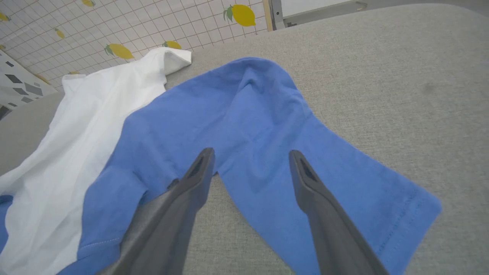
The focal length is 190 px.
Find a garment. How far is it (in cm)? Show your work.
Pixel: (237, 111)
Opposite edges: (259, 234), (275, 64)
Apparent size = sqrt((275 - 259)^2 + (234 - 64)^2) = 171 px
Physical size ≈ 14.4 cm
Distance = focal length * physical size / apparent size = 190 * 14.4 / 171 = 16.0 cm
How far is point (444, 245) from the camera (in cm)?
11.6
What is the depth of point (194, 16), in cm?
74.6
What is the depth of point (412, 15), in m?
0.26
